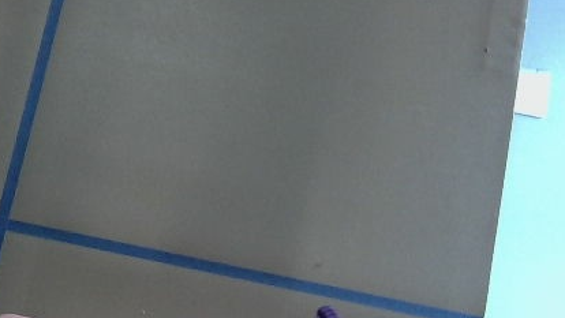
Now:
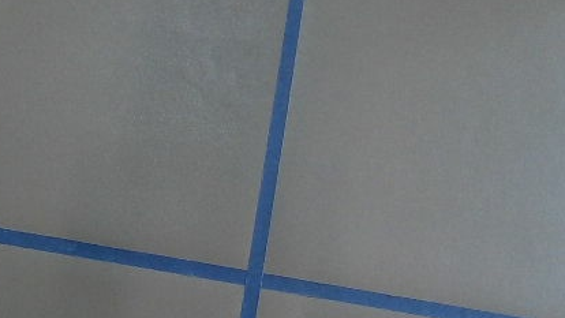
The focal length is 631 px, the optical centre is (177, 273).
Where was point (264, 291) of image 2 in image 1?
[8, 233]
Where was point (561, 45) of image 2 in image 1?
[277, 43]
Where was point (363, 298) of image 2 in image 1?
[89, 242]
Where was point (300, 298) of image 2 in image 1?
[37, 240]
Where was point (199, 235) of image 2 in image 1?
out of view
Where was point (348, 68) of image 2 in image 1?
[95, 56]
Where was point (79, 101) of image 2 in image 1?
out of view
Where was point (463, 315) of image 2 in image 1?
[169, 259]
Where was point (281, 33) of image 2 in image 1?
[42, 25]
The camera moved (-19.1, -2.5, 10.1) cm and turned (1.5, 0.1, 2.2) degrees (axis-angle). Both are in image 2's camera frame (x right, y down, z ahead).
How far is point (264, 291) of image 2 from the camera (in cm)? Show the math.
In image 1: (8, 233)
Lens distortion: small
Corrected for the turn = (8, 233) rotated by (-1.5, -0.1, -2.2) degrees = (6, 256)
Parallax in x = 6 - 264 = -258 px
Pixels from centre = 6 - 177 = -171 px
Depth = (focal length * move right - pixels from centre * move ahead) / parallax = (631 * (-19.1) - (-171) * 10.1) / (-258) = (-12052.1 - (-1727.1)) / (-258) = -10325 / (-258) = 40.0 cm
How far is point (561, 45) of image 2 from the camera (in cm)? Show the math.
In image 1: (277, 43)
Lens distortion: small
Corrected for the turn = (277, 43) rotated by (-1.5, -0.1, -2.2) degrees = (266, 58)
Parallax in x = 266 - 561 = -295 px
Pixels from centre = 266 - 177 = 89 px
Depth = (focal length * move right - pixels from centre * move ahead) / parallax = (631 * (-19.1) - 89 * 10.1) / (-295) = (-12052.1 - 898.9) / (-295) = -12951 / (-295) = 43.9 cm
